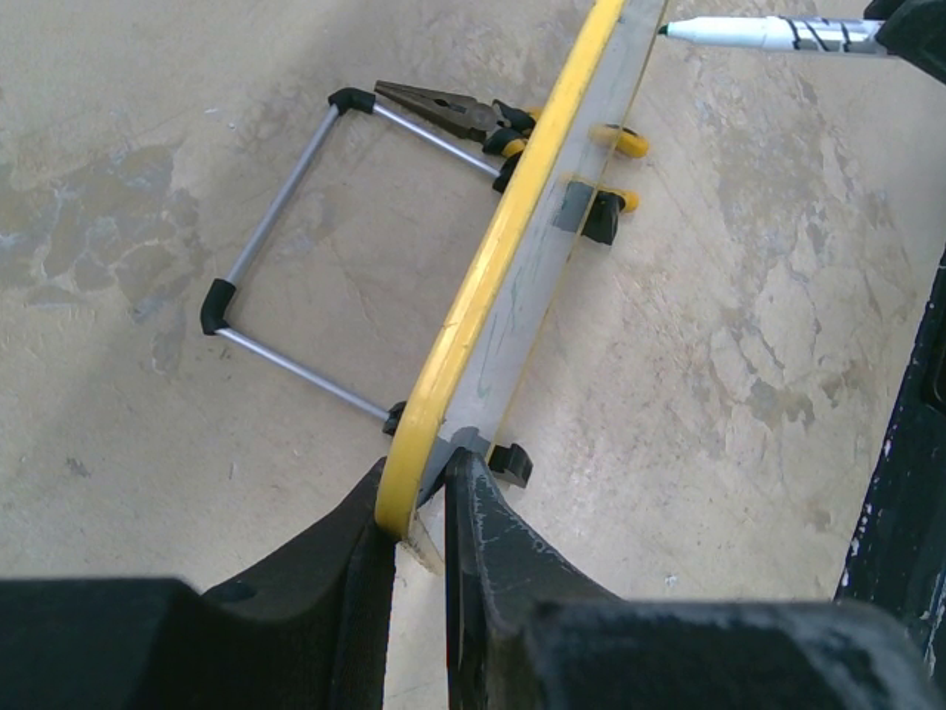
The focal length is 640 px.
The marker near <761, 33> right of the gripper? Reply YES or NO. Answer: YES
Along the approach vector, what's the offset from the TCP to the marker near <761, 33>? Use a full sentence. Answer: The forward offset of the marker near <761, 33> from the gripper's fingertips along the gripper's pointing direction is 12.4 cm.
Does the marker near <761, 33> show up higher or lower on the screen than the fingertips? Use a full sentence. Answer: In the 2D image, the marker near <761, 33> appears higher than the fingertips.
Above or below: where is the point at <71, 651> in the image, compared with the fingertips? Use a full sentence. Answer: The point at <71, 651> appears below the fingertips in the image.
